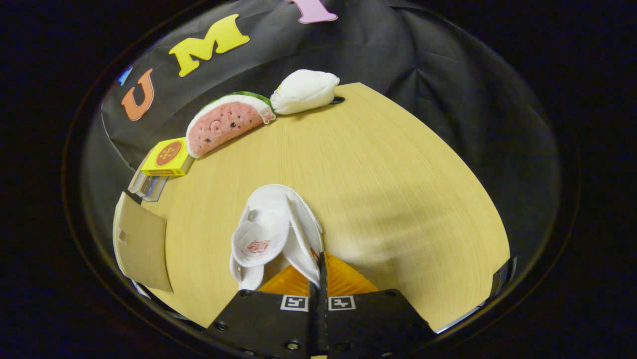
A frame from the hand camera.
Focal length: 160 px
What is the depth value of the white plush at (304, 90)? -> I'd say 32.0 centimetres.
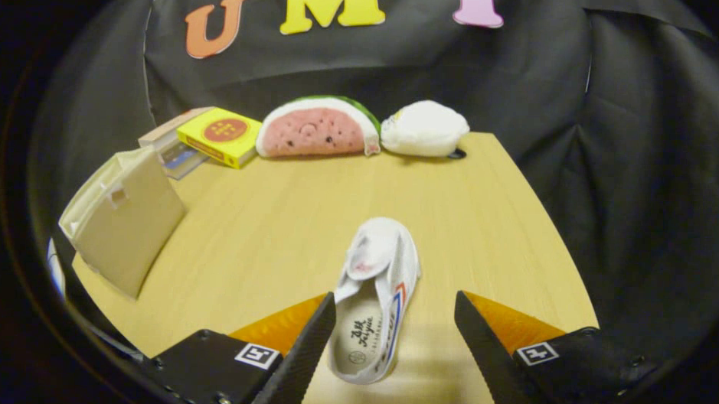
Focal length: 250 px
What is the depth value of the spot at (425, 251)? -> I'd say 30.5 centimetres.
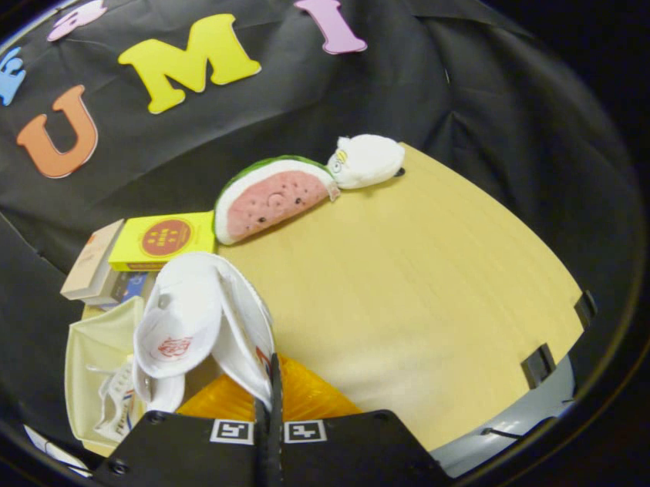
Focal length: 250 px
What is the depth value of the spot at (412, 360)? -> I'd say 28.6 centimetres.
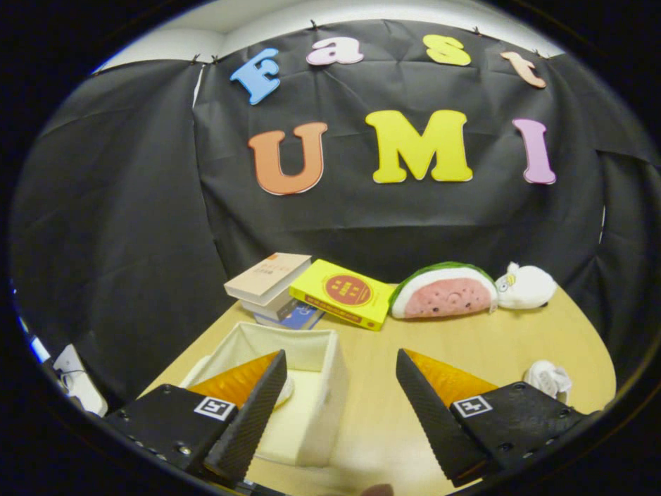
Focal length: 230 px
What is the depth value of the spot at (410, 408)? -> I'd say 27.8 centimetres.
